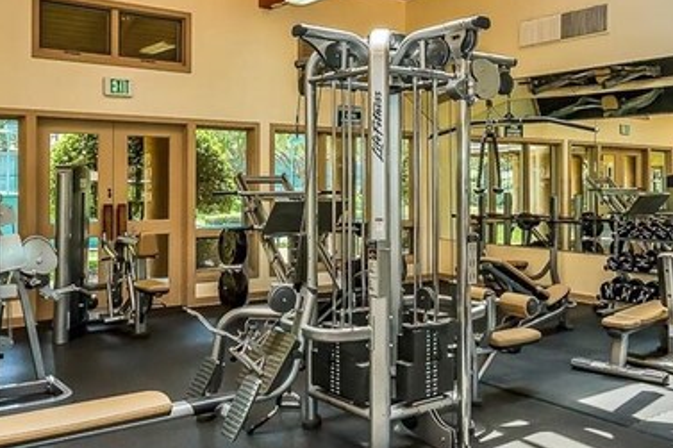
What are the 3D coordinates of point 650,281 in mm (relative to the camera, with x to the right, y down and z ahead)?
(3241, 586, 7145)

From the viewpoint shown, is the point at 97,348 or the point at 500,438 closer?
the point at 500,438

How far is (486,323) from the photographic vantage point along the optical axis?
4.42m

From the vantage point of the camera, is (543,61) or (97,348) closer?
(97,348)

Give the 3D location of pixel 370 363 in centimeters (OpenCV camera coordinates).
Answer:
(18, 70, 361)

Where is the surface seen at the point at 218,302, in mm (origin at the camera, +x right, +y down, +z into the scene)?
(-1322, 874, 8052)

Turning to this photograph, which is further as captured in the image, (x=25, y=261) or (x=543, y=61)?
(x=543, y=61)

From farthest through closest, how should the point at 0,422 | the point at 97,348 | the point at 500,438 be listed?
the point at 97,348
the point at 500,438
the point at 0,422

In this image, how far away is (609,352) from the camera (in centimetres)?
566

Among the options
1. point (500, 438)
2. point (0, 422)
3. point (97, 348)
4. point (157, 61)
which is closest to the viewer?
point (0, 422)

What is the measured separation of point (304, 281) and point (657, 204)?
4530 mm

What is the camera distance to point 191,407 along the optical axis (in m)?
3.51

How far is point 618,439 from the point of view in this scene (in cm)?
385

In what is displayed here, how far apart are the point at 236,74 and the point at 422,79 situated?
4.61 metres

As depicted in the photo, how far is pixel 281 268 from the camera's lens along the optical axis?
444cm

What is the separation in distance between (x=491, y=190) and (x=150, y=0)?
13.9 feet

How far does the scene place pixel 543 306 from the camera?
234 inches

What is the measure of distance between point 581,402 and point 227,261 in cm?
422

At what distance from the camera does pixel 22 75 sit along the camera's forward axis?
6.77m

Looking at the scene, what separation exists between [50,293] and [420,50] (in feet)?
11.1

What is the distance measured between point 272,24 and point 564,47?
11.2 ft

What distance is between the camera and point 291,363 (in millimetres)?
3864

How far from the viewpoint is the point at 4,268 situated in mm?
4281
